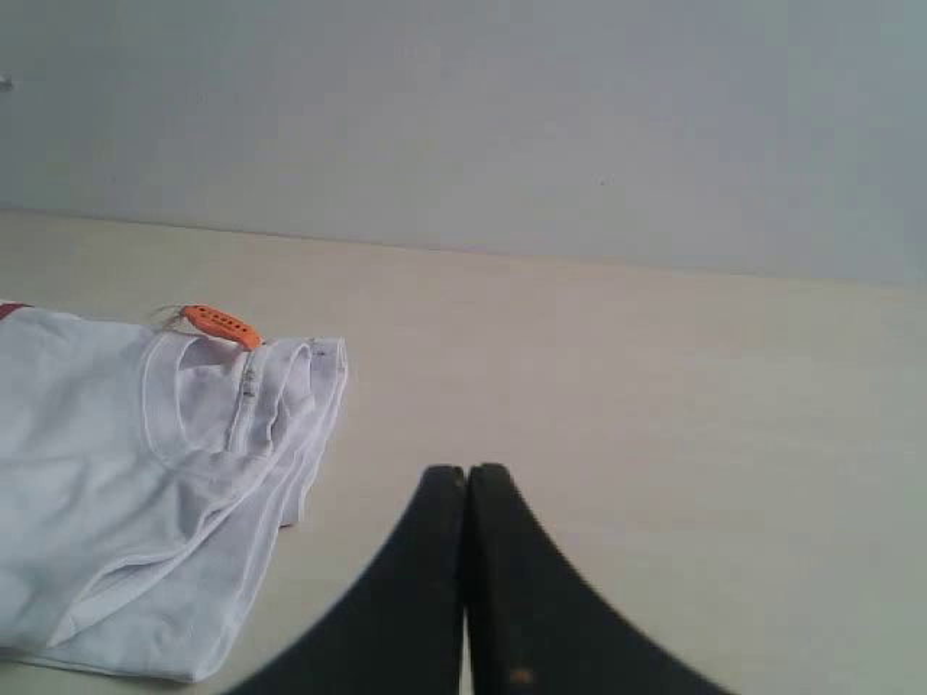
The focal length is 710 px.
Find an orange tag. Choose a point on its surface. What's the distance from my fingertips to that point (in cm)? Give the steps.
Where the fingertips would meet: pixel (470, 521), depth ≈ 12.0 cm
Orange tag: pixel (213, 322), depth ≈ 44.8 cm
Forward = object depth − fingertip depth = 44.8 − 12.0 = 32.8 cm
Right of the fingertips ≈ -15.6 cm
Down from the fingertips ≈ -3.3 cm
Total distance = √(forward² + right² + down²) = √(32.8² + (-15.6)² + (-3.3)²) = 36.5 cm
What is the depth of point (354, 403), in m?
0.463
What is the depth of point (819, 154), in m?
0.604
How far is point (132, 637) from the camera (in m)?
0.309
